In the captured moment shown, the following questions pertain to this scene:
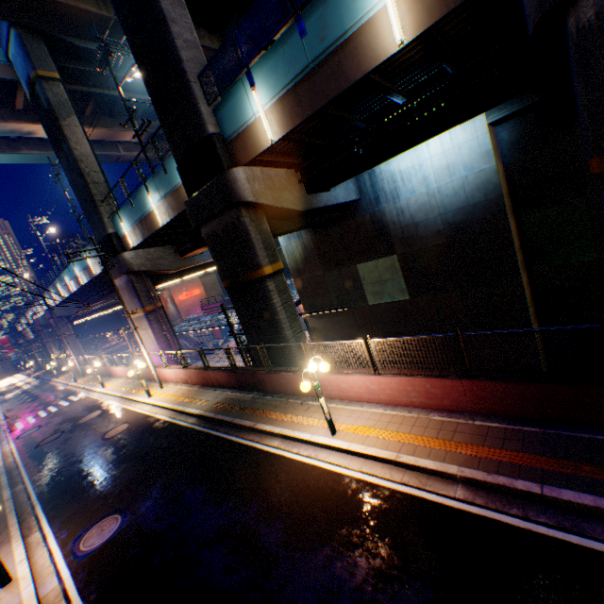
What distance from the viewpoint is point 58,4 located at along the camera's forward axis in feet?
61.0

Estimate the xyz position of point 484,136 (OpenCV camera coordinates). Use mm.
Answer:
(8697, -7888, 14383)

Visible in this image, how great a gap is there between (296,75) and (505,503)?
12.4 meters

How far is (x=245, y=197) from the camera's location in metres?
12.4

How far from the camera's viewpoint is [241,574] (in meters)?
5.97

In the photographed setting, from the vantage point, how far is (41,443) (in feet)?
58.2

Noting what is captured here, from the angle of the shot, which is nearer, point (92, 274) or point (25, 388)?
point (92, 274)

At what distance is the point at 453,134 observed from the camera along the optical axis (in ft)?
49.5

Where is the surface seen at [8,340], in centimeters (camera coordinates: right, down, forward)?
(-7320, 955, 7544)

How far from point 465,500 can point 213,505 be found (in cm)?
615

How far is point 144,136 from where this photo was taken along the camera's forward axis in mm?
34375

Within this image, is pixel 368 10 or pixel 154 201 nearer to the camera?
pixel 368 10

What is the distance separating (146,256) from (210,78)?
553 inches

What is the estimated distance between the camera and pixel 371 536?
19.0ft

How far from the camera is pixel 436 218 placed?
16906 mm

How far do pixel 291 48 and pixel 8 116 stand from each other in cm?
2973

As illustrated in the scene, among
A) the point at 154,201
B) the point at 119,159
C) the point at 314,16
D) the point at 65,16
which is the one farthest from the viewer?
the point at 119,159

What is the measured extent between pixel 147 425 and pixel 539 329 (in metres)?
16.1

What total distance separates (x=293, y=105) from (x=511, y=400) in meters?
10.8

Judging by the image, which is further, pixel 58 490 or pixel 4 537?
pixel 58 490

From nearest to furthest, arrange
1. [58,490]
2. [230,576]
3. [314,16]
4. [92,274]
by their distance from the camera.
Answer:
[230,576], [314,16], [58,490], [92,274]

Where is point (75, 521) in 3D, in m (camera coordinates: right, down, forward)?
(-7.10, 6.87, 9.45)

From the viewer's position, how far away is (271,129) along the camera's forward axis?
11109 mm
